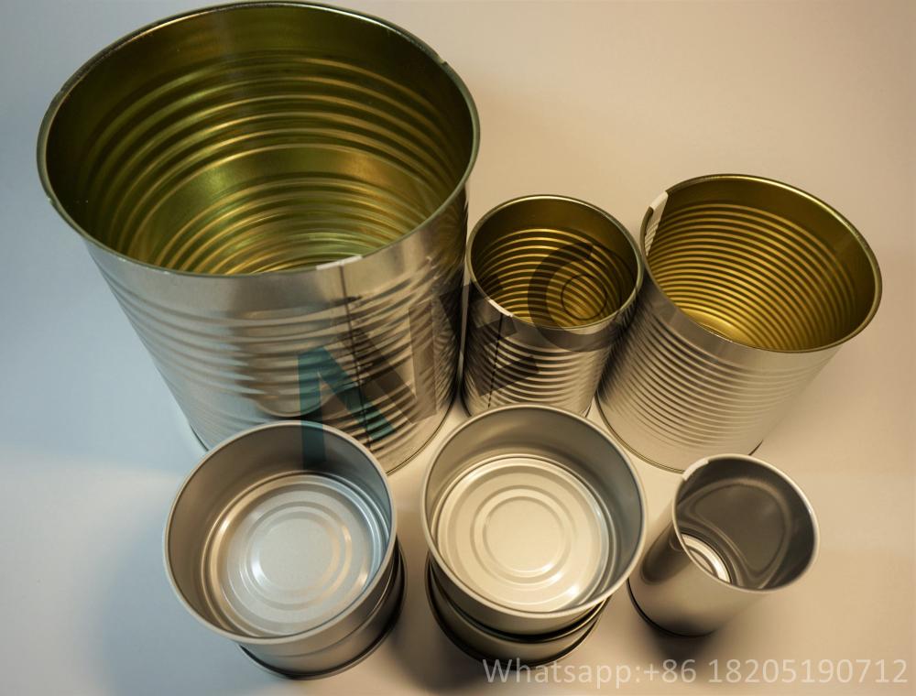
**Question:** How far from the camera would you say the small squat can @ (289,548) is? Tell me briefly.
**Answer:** I'd say 42.4 cm.

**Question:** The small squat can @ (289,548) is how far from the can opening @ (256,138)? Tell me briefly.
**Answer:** About 16.9 cm apart.

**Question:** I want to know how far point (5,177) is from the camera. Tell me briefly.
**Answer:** Depth: 53.2 cm.

